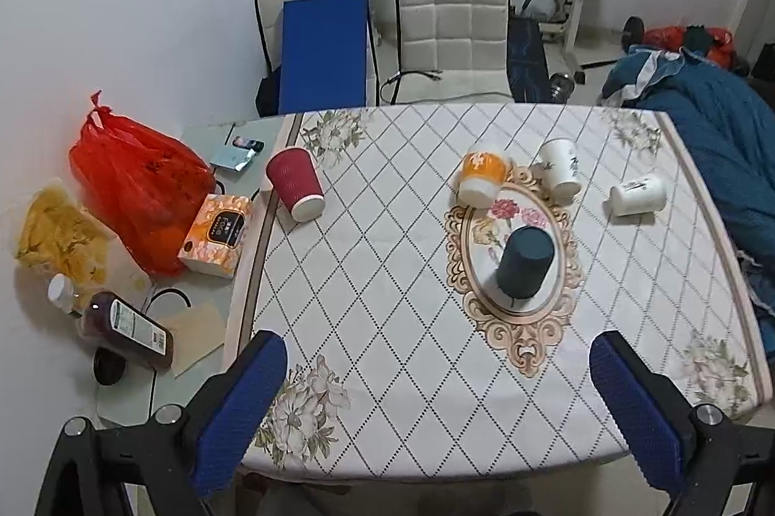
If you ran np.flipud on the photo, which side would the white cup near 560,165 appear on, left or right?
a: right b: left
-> a
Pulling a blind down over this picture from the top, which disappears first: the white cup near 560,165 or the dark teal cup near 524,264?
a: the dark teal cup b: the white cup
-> b
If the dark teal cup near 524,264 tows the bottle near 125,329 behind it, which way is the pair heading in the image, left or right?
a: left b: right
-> b
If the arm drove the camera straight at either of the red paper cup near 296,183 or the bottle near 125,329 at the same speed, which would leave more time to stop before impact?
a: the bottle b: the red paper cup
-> b
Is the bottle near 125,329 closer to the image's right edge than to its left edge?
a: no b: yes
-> a
